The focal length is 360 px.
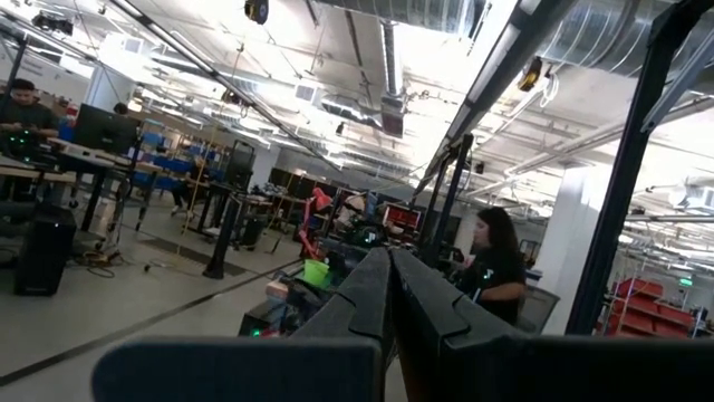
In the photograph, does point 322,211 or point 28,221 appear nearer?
point 322,211

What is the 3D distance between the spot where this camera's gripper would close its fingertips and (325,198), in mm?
2456

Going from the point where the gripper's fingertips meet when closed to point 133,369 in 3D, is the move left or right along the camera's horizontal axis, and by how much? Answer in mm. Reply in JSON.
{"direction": "left", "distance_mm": 32}

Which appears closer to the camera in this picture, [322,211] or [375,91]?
[322,211]

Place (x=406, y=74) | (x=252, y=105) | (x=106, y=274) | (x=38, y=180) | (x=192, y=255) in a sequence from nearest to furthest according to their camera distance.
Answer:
1. (x=38, y=180)
2. (x=106, y=274)
3. (x=406, y=74)
4. (x=192, y=255)
5. (x=252, y=105)

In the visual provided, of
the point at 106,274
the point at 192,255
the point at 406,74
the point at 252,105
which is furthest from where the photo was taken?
the point at 252,105

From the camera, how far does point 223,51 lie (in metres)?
5.396

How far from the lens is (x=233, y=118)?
577.4 cm

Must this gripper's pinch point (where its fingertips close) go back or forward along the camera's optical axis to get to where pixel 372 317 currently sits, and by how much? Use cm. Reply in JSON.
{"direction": "back", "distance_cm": 4.5}

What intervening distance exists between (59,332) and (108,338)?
28.7 centimetres

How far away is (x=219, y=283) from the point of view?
4.112m

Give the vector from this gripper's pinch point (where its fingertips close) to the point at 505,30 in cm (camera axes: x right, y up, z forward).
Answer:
(72.4, 88.6, 168.5)

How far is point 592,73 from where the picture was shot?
3215mm

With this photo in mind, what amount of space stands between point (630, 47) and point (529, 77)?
1.161 metres

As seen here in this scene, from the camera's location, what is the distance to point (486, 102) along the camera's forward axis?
2609 mm

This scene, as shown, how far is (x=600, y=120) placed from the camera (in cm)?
393.4

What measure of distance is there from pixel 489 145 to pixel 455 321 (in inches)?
224.09

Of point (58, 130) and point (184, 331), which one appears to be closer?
point (184, 331)

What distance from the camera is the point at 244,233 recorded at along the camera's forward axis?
567.8 cm

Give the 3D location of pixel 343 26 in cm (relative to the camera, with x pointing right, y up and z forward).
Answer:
(-17.6, 191.4, 387.5)

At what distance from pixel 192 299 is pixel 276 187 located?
2.628 m

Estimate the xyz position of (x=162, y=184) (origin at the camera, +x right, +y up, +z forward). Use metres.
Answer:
(-3.038, 0.296, 5.537)

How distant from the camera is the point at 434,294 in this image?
75mm

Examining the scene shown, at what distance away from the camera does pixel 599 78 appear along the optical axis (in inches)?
128.27

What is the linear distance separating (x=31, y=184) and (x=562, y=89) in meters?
5.095

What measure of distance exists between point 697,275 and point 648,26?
4480 mm

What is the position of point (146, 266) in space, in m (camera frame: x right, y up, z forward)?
(-2.334, -0.683, 3.935)
